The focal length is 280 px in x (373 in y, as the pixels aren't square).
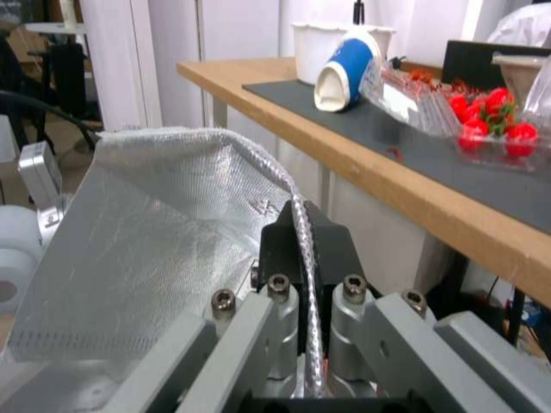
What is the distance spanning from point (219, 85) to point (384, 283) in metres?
0.92

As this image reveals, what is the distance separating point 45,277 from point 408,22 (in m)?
1.00

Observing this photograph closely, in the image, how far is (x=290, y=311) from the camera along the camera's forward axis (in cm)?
9.3

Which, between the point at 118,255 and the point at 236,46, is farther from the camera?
the point at 236,46

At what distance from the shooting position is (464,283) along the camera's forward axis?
106.3cm

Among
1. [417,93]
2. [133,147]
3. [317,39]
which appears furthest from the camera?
[317,39]

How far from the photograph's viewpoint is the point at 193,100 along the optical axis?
3.876ft

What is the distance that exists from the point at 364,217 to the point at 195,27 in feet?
2.92

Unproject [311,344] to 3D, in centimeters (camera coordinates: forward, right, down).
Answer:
(9.8, 1.2, 3.6)

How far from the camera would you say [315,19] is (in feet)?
3.88

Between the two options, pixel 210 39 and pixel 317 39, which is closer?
pixel 317 39

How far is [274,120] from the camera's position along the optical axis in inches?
16.67

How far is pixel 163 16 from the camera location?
1019 mm

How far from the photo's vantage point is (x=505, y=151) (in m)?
0.28

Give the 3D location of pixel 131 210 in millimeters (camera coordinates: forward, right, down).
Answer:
(182, -95, 2)

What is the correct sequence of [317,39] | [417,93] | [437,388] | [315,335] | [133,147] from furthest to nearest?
1. [317,39]
2. [417,93]
3. [133,147]
4. [315,335]
5. [437,388]

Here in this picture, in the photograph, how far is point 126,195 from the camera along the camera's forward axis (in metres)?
0.18

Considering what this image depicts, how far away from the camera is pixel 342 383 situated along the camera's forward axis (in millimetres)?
98

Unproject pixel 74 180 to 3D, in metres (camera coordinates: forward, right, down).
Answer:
(1.933, -1.410, -0.140)

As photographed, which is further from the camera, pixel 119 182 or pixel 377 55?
pixel 377 55

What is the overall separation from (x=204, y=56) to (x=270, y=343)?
1.20 metres

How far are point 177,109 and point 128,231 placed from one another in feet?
3.50

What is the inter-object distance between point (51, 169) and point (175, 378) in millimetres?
320
